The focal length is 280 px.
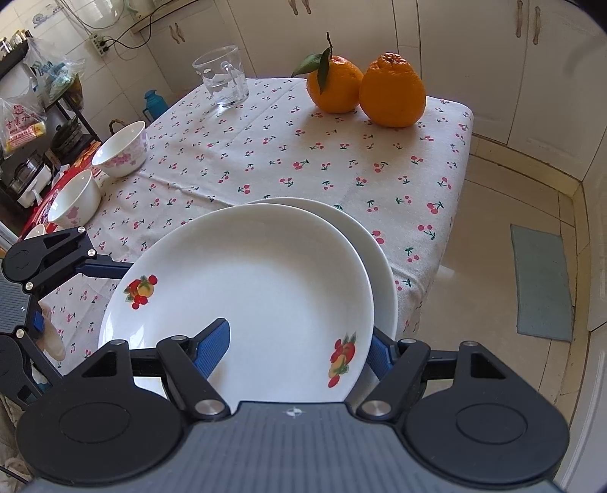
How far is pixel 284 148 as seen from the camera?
323mm

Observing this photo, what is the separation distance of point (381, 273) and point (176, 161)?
1.129 feet

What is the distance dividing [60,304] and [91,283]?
0.075 meters

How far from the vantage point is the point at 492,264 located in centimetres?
71.3

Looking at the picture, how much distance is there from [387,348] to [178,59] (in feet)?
6.384

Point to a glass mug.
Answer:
[222, 77]

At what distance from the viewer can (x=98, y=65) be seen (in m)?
1.108

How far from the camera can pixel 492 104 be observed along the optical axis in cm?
71.0

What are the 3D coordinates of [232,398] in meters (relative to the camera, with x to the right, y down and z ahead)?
(-0.033, 0.074, 0.137)

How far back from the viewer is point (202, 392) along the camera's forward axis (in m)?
0.061

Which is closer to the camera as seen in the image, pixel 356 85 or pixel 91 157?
pixel 356 85

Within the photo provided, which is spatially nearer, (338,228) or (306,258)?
(306,258)

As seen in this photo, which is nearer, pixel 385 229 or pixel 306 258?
pixel 306 258

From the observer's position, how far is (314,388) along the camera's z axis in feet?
0.426

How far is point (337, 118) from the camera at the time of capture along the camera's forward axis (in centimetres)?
33.5

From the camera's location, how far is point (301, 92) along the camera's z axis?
1.289 ft

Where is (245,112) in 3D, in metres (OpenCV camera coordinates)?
(-0.076, -0.232, 0.396)

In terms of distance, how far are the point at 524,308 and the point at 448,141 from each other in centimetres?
66.4

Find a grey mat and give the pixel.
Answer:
[542,280]

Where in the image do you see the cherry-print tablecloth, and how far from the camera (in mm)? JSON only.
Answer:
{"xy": [265, 162], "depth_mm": 314}
